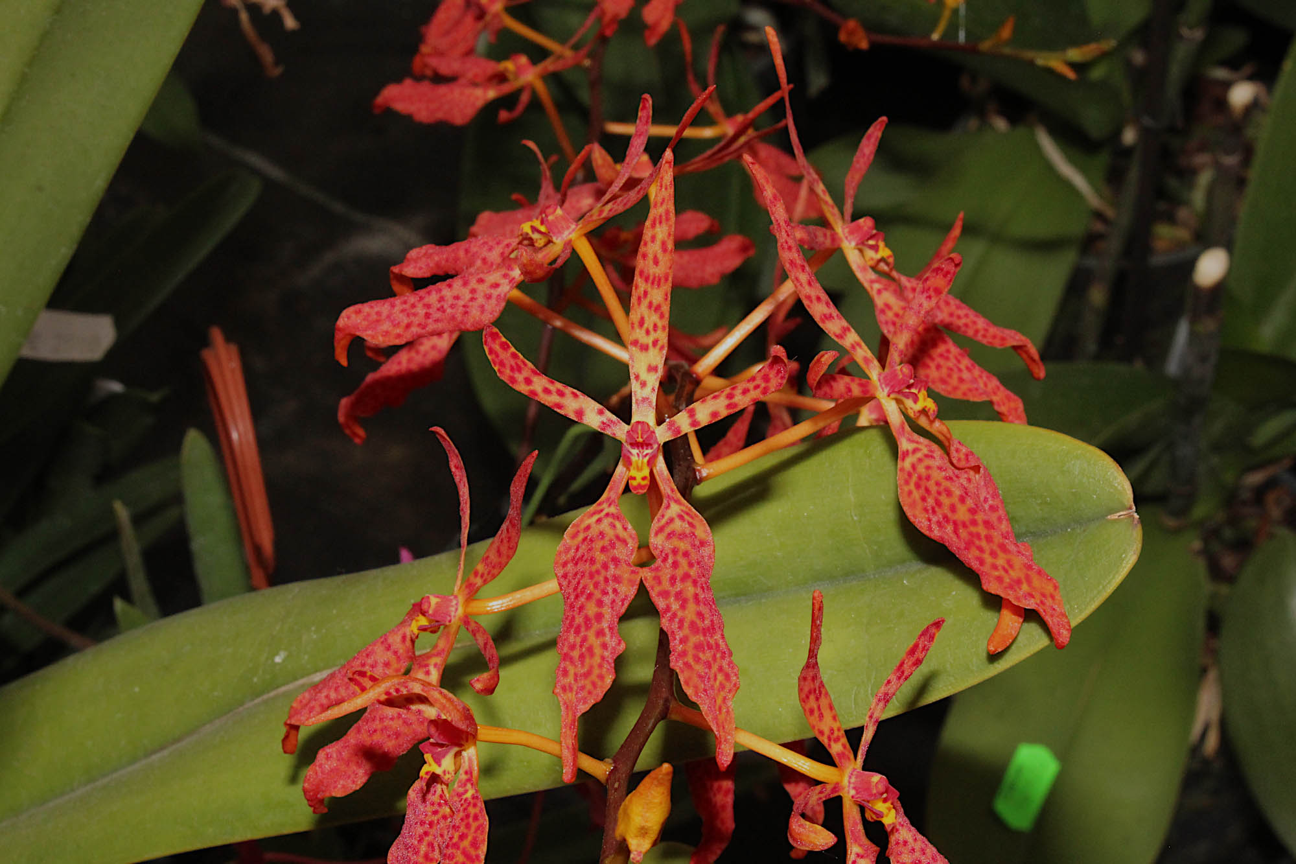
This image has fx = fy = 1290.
Check the length of the red speckled petal near (x=691, y=610). Measure in centimeters. 3.8 centimetres.
Check the length of the narrow curled petal near (x=592, y=608). Measure in centimeters. 3.9 centimetres.
How far back from the lens is the dark red flower stem near (x=637, y=741), in centimeters? 17.0 centimetres.
